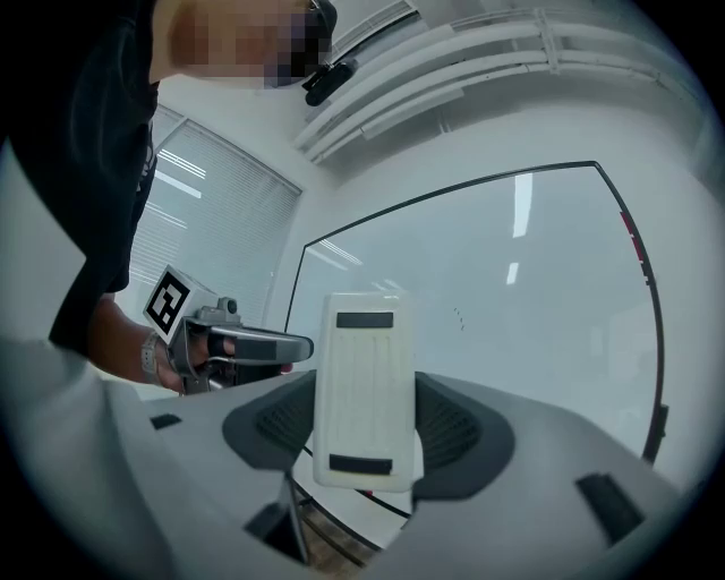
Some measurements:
closer to viewer point (412, 143) vs the eraser @ (363, 380): eraser @ (363, 380)
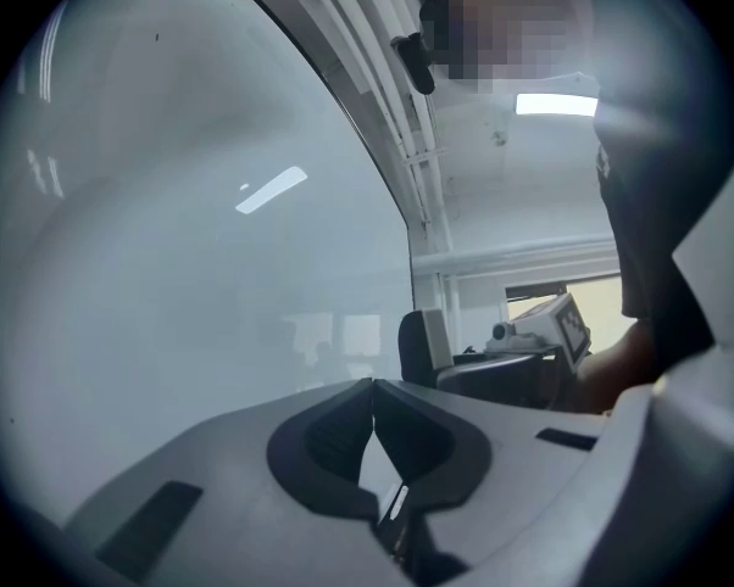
closer to viewer point (250, 323) vs point (456, 406): point (456, 406)
